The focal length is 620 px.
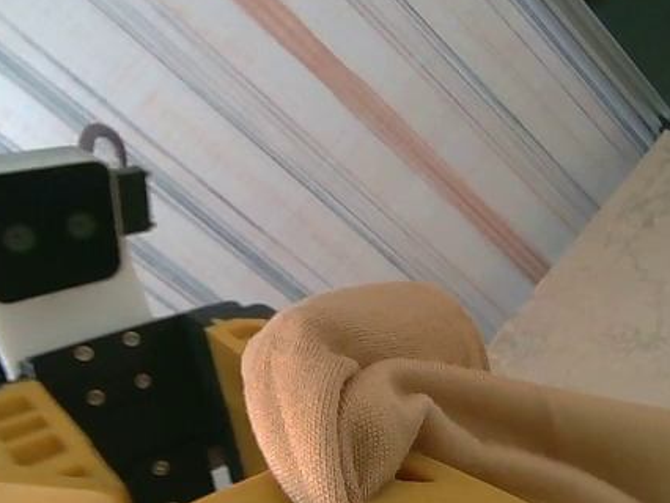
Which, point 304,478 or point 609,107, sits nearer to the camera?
point 304,478

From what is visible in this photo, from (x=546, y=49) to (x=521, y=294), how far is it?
317 mm

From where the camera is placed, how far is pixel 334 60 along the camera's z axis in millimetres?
712

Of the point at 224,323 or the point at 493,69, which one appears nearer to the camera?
the point at 224,323

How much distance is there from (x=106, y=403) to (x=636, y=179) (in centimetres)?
70.3

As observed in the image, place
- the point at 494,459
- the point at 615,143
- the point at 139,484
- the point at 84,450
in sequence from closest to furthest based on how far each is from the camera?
the point at 494,459
the point at 84,450
the point at 139,484
the point at 615,143

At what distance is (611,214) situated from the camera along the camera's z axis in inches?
28.73

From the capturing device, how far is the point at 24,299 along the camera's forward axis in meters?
0.200

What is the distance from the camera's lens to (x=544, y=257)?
824 mm

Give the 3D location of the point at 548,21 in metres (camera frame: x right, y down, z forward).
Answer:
(0.260, -0.280, 0.743)

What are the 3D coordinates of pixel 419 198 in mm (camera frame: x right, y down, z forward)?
(105, -66, 769)

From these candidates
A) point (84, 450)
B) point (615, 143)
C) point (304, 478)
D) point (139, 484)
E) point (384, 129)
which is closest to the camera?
point (304, 478)

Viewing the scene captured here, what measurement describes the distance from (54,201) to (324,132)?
1.806 ft

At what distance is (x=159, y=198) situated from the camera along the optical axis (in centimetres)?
70.3

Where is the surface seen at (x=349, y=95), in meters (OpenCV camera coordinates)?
(0.018, -0.183, 0.724)

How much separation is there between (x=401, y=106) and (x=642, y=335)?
1.210 ft

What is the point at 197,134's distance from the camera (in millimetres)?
698

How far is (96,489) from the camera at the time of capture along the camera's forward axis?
12.9cm

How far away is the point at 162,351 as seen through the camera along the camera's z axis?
214mm

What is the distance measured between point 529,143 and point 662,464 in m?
0.722

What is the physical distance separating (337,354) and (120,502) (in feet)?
0.240

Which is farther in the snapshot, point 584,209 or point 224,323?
point 584,209

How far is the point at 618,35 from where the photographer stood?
2802mm
